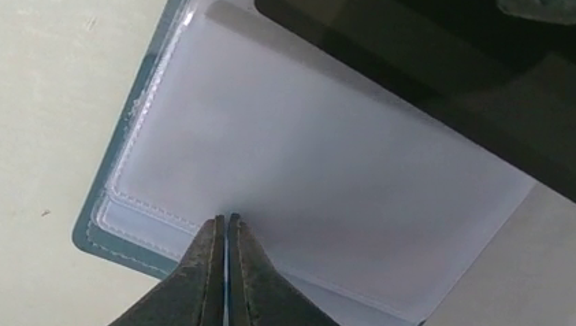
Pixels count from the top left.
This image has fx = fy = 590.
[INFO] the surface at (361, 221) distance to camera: 155 millimetres.
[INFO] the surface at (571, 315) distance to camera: 186 millimetres.
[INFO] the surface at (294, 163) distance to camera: 147 millimetres.
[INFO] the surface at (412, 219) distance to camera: 156 millimetres.
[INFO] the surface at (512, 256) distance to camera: 176 millimetres.
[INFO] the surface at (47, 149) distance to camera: 151 millimetres.
